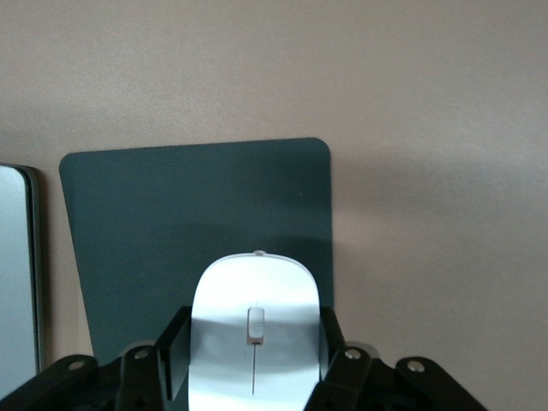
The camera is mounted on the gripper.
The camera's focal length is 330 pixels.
Distance of pixel (283, 229) from the lens? Roughly 20.0 cm.
Camera distance of pixel (90, 196)? I'd estimate 20.0 cm.
Check whether pixel (128, 35) lies at a greater depth than pixel (136, 289). no
i need the depth for pixel (259, 106) It's 18.8 cm away.
